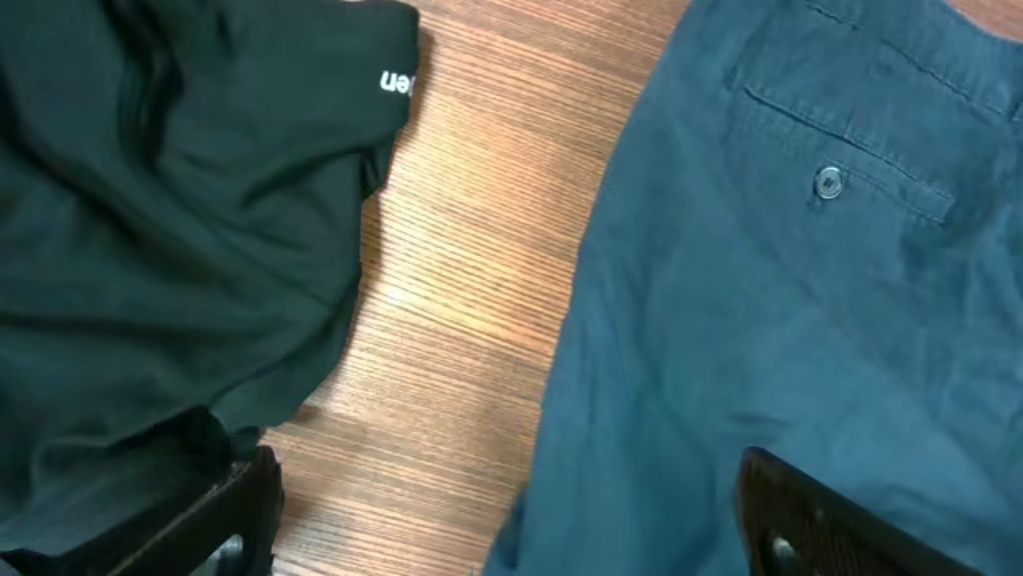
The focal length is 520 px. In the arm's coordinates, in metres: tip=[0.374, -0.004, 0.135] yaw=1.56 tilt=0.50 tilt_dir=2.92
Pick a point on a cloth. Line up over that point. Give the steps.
Cloth: pixel (793, 322)
Spot straight below the gripper: (474, 372)
Gap right in the image ≈ 0.157 m
Gap up in the image ≈ 0.024 m
Image right, in the arm's axes = (cos(yaw), sin(yaw)) = (cos(1.56), sin(1.56)) = (0.011, 1.000)
Image up, in the arm's axes = (-sin(yaw), cos(yaw)) = (-1.000, 0.011)
Move = gap right × image right + gap up × image up = 0.157 × (0.011, 1.000) + 0.024 × (-1.000, 0.011) = (-0.022, 0.157) m
Target = tip + move = (0.374, -0.004) + (-0.022, 0.157) = (0.352, 0.153) m
Length of the move = √((-0.022)² + 0.157²) = 0.159 m
Lined up before the move (within 0.02 m)? 0.159 ≥ 0.02, so no
